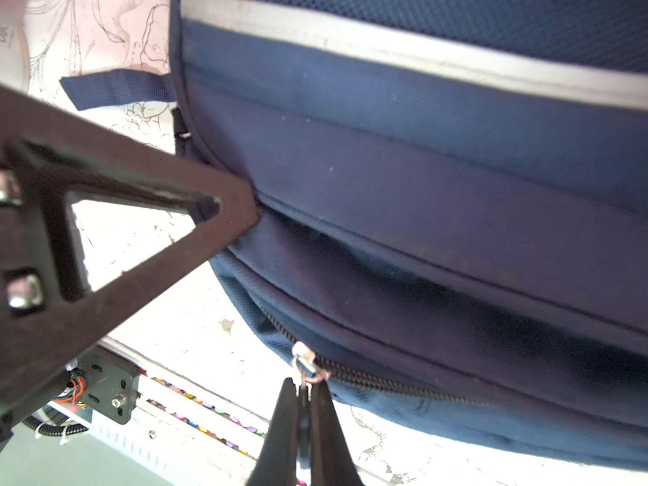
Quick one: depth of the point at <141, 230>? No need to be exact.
Around 9in.
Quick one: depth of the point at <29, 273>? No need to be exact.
Around 2in.
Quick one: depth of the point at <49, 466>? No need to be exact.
Around 13in.
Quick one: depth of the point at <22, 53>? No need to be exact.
Around 9in.
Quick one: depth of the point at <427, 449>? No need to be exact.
Around 9in.
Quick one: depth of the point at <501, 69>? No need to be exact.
Around 3in.
